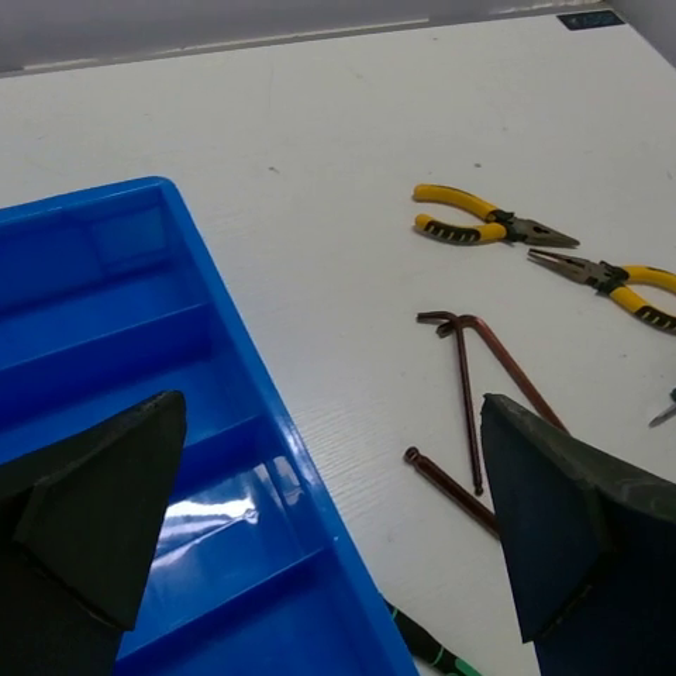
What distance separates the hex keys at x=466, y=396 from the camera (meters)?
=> 0.420 m
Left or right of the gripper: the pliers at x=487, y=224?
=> right
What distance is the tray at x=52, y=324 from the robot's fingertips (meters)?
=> 0.310 m
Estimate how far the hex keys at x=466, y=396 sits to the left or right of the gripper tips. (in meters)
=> right 0.093 m
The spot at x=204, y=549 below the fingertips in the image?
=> yes
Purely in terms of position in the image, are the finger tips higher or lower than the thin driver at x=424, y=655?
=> higher
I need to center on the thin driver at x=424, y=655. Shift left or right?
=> right
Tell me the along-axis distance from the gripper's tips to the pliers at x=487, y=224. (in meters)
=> 0.319 m
